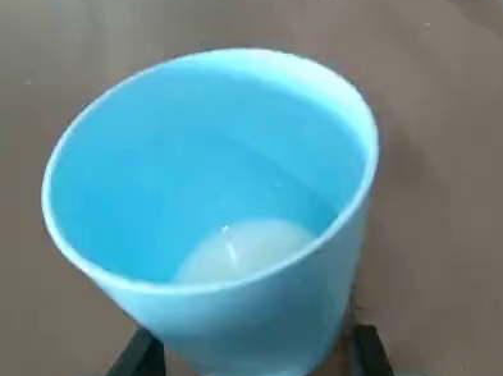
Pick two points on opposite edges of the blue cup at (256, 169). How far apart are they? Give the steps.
Actual span ≈ 7.2 cm
Edges: (133, 319), (336, 73)
Span in the image = √((336 − 133)² + (319 − 73)²) = 319 px
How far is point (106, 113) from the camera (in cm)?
12.8
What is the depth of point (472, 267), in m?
0.179
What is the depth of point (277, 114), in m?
0.136
